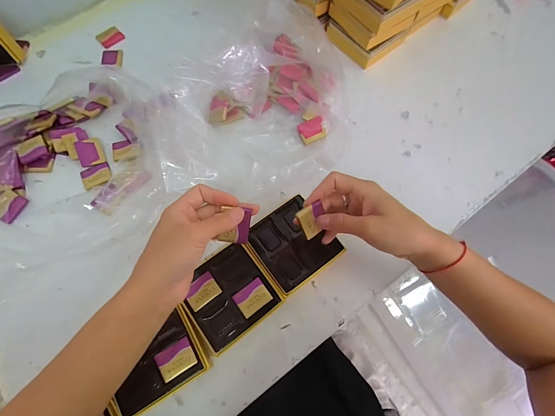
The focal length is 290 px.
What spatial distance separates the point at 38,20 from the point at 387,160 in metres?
0.66

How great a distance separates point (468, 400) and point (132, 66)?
100.6 centimetres

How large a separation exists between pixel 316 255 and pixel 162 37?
474 millimetres

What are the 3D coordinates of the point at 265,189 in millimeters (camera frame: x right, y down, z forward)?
(-18, -26, 416)

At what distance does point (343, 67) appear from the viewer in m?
0.48

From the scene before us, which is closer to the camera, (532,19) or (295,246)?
(295,246)

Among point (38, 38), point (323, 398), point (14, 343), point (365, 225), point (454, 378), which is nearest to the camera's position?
point (365, 225)

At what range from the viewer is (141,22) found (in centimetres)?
53.2

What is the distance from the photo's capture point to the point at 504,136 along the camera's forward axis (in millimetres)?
451

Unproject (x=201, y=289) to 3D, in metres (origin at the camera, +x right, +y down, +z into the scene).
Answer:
(-0.089, 0.095, 0.341)

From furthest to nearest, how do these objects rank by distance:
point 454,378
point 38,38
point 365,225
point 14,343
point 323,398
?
point 454,378
point 38,38
point 323,398
point 14,343
point 365,225

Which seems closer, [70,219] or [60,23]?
[70,219]

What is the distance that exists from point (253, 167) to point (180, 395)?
299 millimetres

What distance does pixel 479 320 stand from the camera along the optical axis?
0.33 meters

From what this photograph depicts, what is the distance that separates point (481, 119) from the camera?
466mm

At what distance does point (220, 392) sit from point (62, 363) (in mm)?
170

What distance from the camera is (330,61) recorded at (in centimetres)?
47.8

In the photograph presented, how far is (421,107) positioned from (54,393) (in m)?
0.57

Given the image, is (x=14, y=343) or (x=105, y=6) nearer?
(x=14, y=343)

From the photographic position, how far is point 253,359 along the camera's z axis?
1.123ft

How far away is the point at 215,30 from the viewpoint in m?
0.52

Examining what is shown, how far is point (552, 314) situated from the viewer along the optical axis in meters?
0.30

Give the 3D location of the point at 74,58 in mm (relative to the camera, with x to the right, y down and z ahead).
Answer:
(-352, -259, 503)
